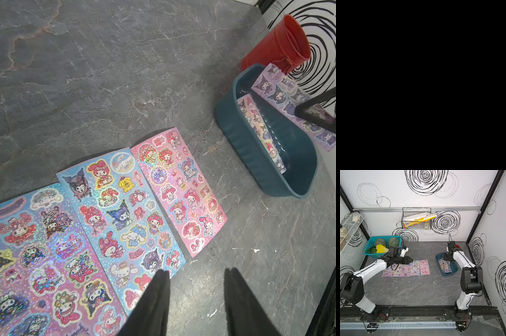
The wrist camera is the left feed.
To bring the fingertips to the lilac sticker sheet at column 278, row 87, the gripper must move 5.7 inches to the right, 2.4 inches up and 11.5 inches forward.
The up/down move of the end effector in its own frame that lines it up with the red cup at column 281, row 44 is 5.1 inches up.
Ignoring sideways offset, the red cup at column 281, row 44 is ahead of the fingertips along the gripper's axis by 14.6 inches.
